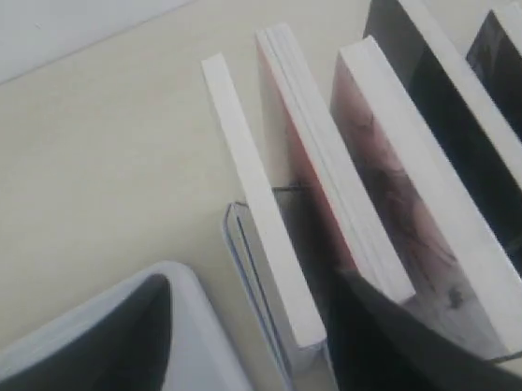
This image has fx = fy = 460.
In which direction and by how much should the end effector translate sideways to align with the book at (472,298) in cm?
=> My estimate is 7.8 centimeters right.
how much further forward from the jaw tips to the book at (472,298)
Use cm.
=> 4.3 centimeters ahead.
